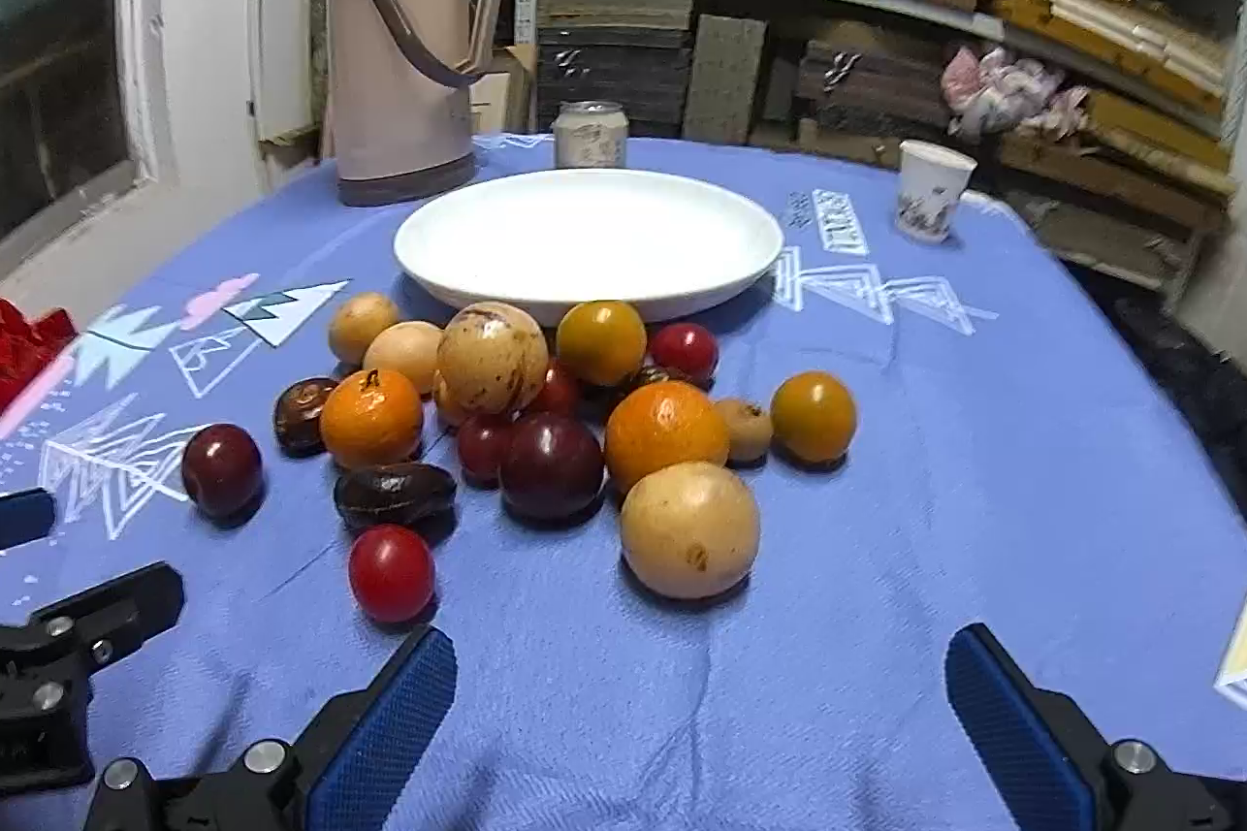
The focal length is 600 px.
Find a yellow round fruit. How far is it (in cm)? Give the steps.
Pixel: (602, 340)
Opposite edges: (601, 301), (601, 385)
Size in pixels = 385 - 301 = 84 px
Physical size ≈ 3.6 cm
Depth = focal length × physical size / size in pixels = 600 × 3.6 / 84 = 25.7 cm
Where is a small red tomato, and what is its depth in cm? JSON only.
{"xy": [393, 563], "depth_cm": 16.9}
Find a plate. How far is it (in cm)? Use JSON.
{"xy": [554, 239], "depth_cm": 40.5}
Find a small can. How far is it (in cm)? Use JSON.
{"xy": [591, 130], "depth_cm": 43.9}
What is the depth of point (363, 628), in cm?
17.5
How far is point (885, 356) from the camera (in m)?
0.33
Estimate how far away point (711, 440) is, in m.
0.21
